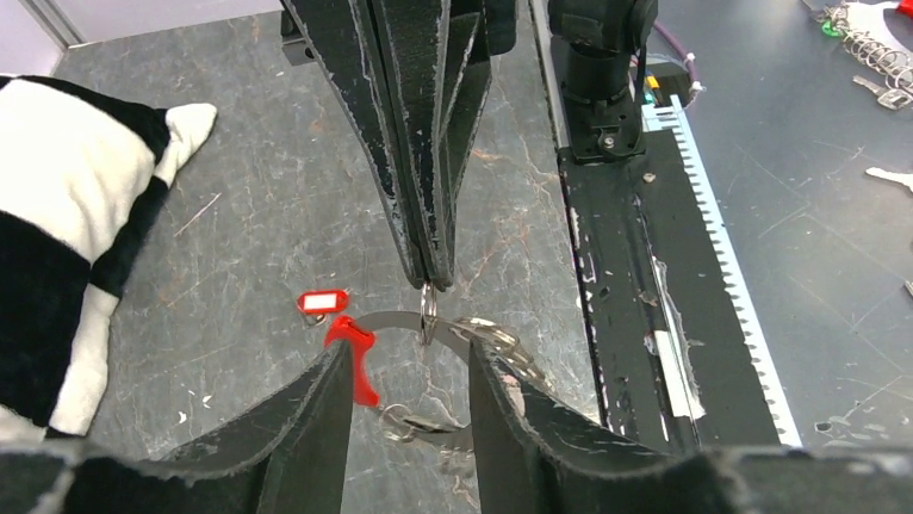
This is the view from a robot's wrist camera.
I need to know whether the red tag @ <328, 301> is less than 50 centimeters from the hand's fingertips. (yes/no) Yes.
